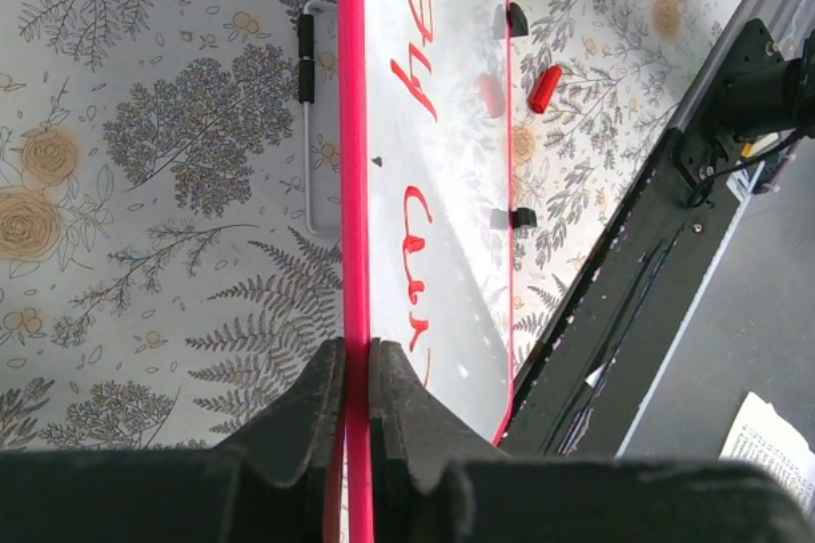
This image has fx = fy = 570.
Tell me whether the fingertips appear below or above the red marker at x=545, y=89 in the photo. The fingertips appear below the red marker at x=545, y=89 in the photo.
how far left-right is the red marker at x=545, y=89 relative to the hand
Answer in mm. Laterally, the red marker at x=545, y=89 lies away from the gripper tips by 141 millimeters right.
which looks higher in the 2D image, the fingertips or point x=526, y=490 The fingertips are higher in the 2D image.
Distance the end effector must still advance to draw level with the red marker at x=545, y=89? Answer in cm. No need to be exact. Only counting the approach direction, the red marker at x=545, y=89 is forward of the fingertip plane by 33 centimeters.
